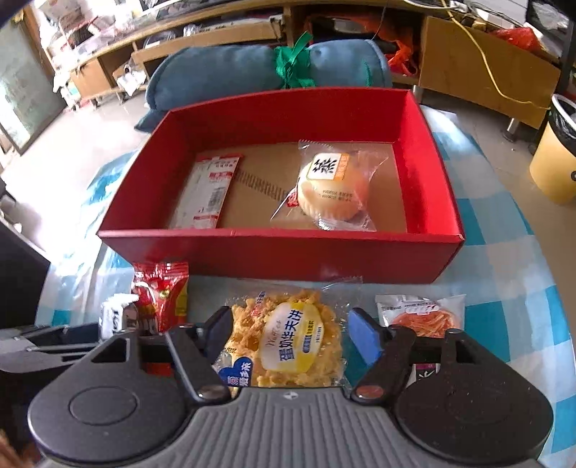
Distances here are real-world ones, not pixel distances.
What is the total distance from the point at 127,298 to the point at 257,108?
9.00 inches

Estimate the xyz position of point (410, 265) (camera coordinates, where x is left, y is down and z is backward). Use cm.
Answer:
(-8.1, 1.0, -16.7)

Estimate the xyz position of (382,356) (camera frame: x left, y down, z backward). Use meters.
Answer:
(-0.028, 0.032, -0.073)

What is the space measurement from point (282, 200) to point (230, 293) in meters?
0.100

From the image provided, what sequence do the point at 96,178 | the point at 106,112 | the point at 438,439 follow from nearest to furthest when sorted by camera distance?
1. the point at 438,439
2. the point at 96,178
3. the point at 106,112

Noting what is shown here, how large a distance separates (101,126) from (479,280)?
162.0 centimetres

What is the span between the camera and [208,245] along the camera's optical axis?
0.175 m

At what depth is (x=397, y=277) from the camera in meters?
0.185

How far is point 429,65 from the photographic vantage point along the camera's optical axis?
1.737 ft

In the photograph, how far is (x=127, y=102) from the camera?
112.3cm

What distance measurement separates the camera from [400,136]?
0.261 meters

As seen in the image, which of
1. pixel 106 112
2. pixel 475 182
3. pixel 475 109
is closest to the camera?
pixel 475 182

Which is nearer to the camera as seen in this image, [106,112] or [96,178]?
[96,178]

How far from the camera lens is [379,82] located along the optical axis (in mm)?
292

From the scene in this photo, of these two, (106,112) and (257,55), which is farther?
(106,112)

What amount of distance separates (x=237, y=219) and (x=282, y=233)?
0.107 meters

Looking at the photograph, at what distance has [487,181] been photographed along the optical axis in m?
0.225

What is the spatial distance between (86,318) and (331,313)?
258 millimetres

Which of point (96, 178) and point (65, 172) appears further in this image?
point (65, 172)

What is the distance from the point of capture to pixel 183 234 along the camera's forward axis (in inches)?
6.60

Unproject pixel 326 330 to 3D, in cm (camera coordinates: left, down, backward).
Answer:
(-2.2, 4.8, -15.7)

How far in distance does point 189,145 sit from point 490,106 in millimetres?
792

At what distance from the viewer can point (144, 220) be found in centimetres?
24.3
